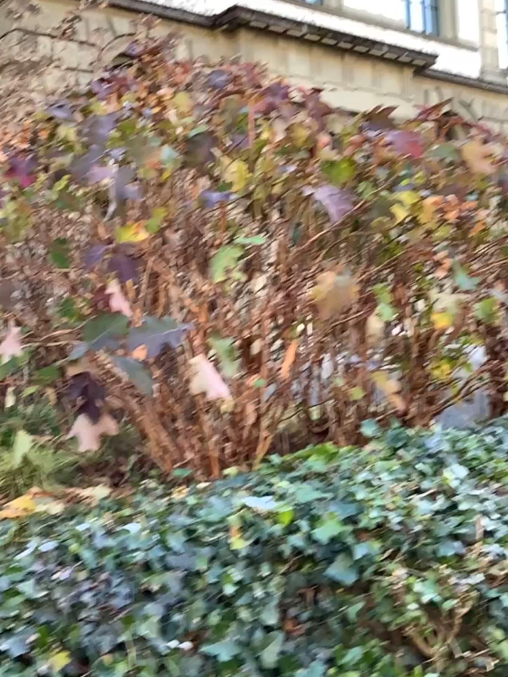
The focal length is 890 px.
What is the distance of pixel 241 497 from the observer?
2352 mm

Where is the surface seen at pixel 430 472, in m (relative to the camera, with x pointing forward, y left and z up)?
(2.53, -0.49, -0.38)

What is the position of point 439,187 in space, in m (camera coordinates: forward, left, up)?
(3.76, -0.77, 0.63)

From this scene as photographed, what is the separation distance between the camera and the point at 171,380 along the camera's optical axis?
324cm

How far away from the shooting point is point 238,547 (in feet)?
7.02

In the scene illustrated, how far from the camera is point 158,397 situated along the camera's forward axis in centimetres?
321

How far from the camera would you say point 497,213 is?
373cm

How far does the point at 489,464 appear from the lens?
2.74m

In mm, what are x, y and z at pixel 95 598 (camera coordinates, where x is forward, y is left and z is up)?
(1923, 344, -564)

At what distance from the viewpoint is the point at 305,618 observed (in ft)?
6.88

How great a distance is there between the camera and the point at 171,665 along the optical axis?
6.12ft

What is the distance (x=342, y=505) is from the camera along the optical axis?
229 cm
